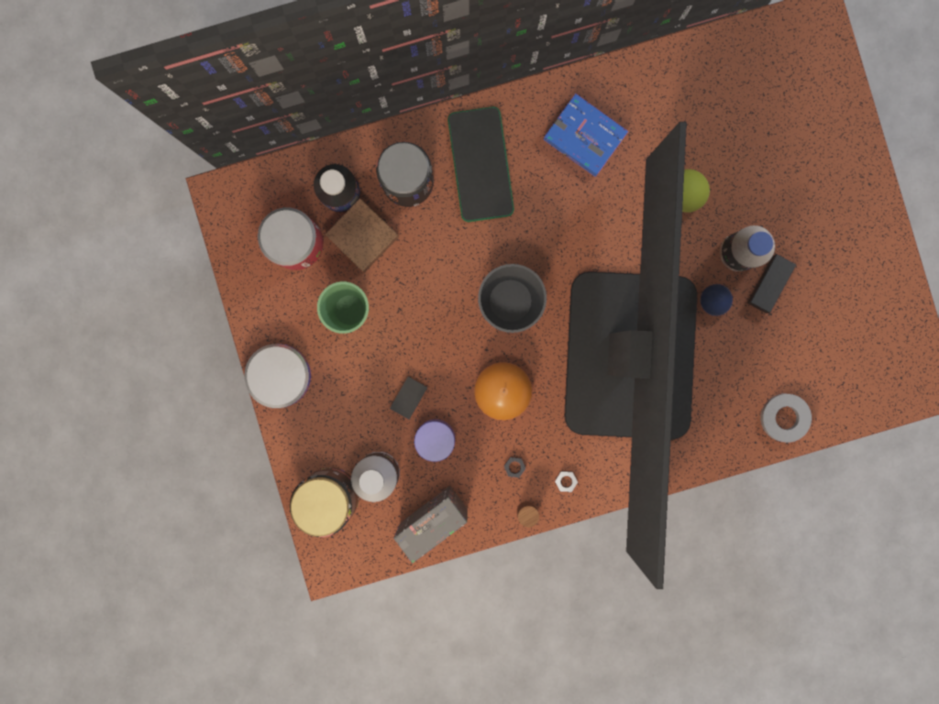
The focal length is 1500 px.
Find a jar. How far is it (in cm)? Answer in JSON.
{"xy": [405, 173], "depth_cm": 186.9}
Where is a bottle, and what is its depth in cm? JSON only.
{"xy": [375, 477], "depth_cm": 186.8}
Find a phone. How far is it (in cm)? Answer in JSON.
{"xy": [480, 164], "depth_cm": 201.1}
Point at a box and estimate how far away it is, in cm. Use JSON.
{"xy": [585, 135], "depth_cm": 199.2}
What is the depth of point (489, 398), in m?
1.953
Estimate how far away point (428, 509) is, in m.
1.889
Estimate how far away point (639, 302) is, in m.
1.903
